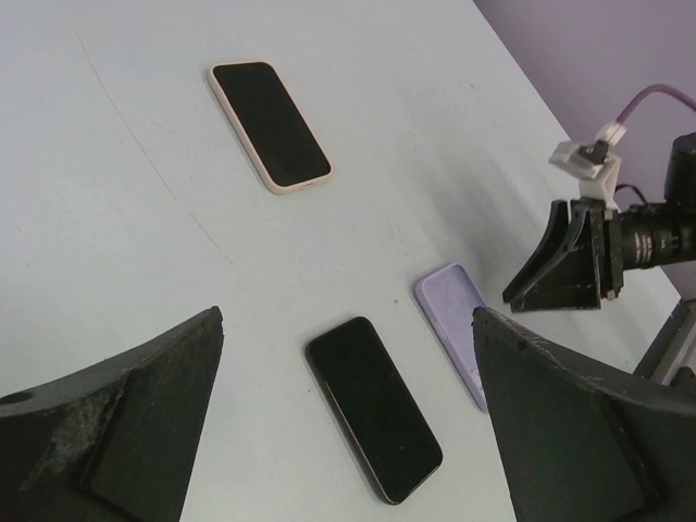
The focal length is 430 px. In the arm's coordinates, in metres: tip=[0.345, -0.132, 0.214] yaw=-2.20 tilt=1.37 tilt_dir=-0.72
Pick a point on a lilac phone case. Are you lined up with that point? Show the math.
Lilac phone case: at (448, 298)
Going straight down, the gripper lands at: (229, 400)
Error right in the image ≈ 0.217 m
Error up in the image ≈ 0.121 m
Image right, in the arm's axes = (cos(yaw), sin(yaw)) = (cos(-2.20), sin(-2.20)) = (-0.589, -0.808)
Image up, in the arm's axes = (-sin(yaw), cos(yaw)) = (0.808, -0.589)
Move = error right × image right + error up × image up = 0.217 × (-0.589, -0.808) + 0.121 × (0.808, -0.589) = (-0.030, -0.247) m
Goal = tip + move = (0.345, -0.132) + (-0.030, -0.247) = (0.315, -0.379) m
Distance to move = √((-0.030)² + (-0.247)²) = 0.249 m
Lined up (within 0.02 m)? 0.249 ≥ 0.02, so no
